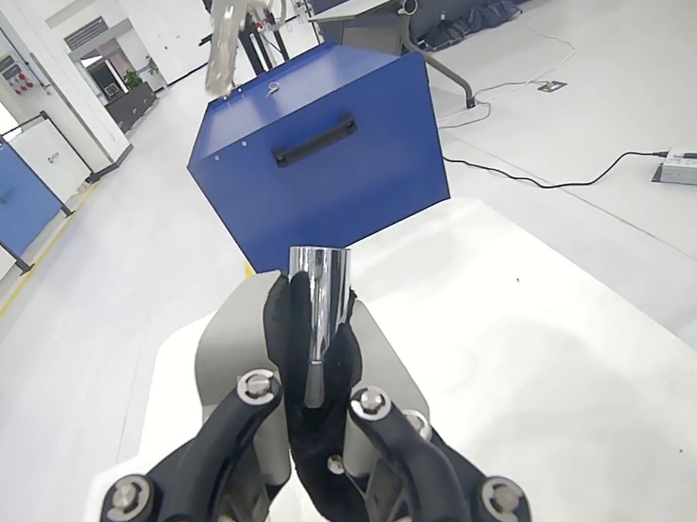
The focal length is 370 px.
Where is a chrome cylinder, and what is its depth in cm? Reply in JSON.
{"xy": [319, 294], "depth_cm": 11.1}
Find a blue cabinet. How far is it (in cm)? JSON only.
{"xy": [325, 169], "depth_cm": 61.0}
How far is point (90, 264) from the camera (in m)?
3.05
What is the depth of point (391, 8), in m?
1.94
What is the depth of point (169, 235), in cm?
273.9
